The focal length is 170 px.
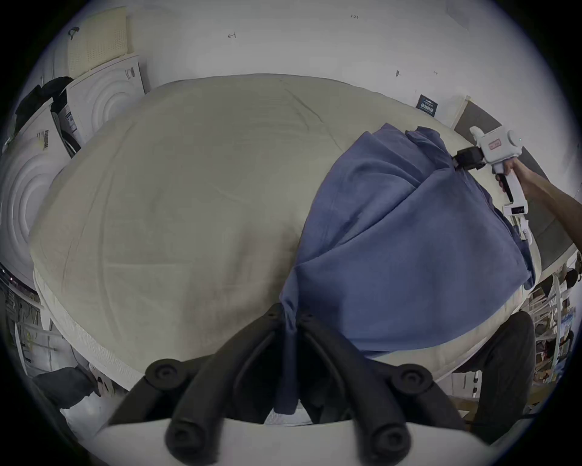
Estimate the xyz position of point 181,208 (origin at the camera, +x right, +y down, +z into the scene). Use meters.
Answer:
(-0.108, -0.025, 0.147)

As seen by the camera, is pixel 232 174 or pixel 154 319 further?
pixel 232 174

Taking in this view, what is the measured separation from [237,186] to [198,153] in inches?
3.71

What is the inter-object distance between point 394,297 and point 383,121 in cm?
42.0

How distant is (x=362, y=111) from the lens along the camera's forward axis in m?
0.346

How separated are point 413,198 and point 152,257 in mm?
270

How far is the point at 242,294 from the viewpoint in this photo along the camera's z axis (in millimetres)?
119

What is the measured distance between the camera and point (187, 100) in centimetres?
32.8

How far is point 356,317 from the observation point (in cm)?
11.8

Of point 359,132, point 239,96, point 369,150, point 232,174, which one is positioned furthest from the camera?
point 239,96

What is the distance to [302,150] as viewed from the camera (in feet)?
0.670

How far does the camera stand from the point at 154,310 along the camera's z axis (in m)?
0.100

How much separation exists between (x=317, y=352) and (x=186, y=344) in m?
0.098

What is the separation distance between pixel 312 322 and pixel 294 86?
647 mm

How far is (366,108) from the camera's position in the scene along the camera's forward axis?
0.377 metres

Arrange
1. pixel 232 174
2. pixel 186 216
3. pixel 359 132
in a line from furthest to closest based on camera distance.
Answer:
pixel 359 132
pixel 232 174
pixel 186 216

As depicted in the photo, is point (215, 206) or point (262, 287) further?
point (215, 206)

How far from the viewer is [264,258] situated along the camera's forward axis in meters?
0.133

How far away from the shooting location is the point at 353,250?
5.32 inches

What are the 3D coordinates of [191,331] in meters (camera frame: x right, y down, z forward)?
(-0.074, 0.072, 0.100)

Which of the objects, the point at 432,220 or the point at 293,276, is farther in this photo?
the point at 432,220

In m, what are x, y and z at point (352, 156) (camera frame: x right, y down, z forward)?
(0.078, -0.101, 0.199)

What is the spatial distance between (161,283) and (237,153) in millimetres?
168
